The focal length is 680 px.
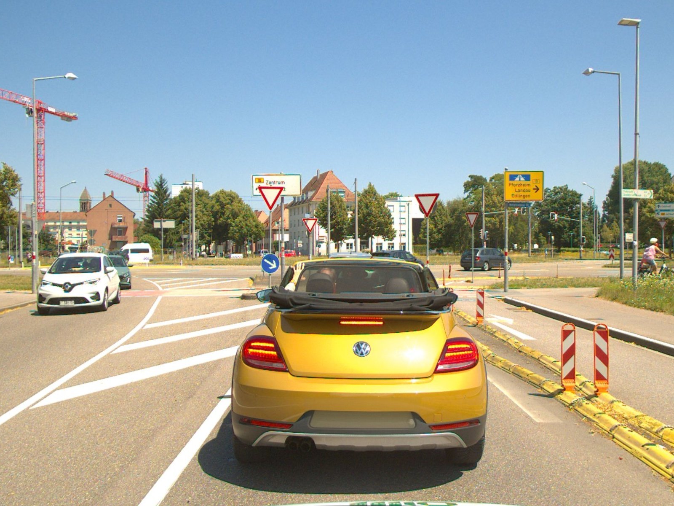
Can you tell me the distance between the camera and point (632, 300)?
1749 cm

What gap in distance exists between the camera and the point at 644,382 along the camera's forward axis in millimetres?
8056

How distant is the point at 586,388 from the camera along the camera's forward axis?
737cm

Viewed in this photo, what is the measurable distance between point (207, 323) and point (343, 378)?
10933 millimetres

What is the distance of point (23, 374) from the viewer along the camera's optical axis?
359 inches

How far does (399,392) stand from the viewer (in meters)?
4.15

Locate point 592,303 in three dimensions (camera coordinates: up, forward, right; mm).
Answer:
(-1302, 17992, 6856)

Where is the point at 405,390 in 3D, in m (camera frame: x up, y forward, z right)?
(-0.81, 4.19, 0.43)

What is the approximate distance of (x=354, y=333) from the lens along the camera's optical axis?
14.6 feet

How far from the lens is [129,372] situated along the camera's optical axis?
29.3 feet

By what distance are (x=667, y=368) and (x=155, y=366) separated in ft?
22.5

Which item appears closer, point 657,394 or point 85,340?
point 657,394

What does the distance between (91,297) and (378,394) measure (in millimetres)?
16158

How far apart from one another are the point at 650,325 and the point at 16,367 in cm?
1100

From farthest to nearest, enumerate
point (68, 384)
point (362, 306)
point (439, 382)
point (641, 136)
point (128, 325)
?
point (641, 136), point (128, 325), point (68, 384), point (362, 306), point (439, 382)

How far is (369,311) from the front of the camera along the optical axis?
4678mm

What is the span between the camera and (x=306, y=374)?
171 inches

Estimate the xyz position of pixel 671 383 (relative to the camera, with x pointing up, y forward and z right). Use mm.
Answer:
(-1492, 7978, 3996)

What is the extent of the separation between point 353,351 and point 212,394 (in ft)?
11.4

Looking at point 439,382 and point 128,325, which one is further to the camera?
point 128,325

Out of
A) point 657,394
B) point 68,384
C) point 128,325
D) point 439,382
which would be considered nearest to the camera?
point 439,382

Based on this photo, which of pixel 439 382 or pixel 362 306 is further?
pixel 362 306

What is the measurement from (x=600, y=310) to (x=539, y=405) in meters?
9.84
